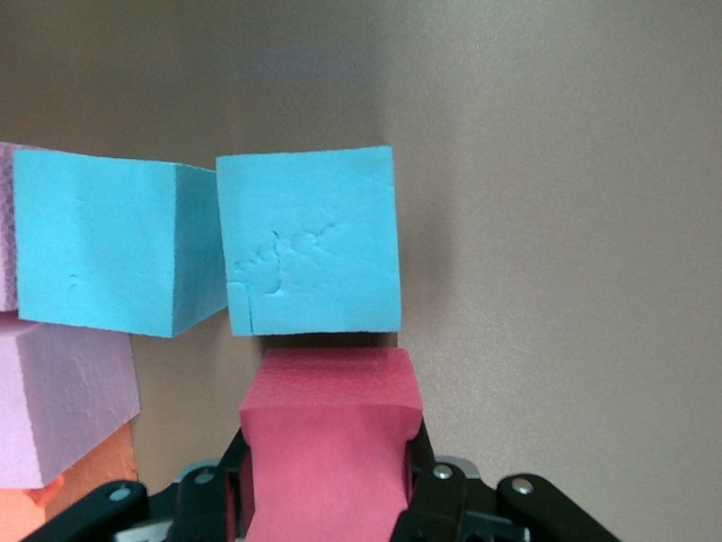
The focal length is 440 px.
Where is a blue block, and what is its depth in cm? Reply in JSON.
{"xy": [309, 217], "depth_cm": 14.4}
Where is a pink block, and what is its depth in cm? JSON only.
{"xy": [332, 417], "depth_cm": 13.2}
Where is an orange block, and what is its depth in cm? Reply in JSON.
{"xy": [26, 508], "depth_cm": 16.9}
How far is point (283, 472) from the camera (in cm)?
13.4
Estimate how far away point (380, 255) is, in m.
0.14
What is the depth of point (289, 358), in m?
0.17
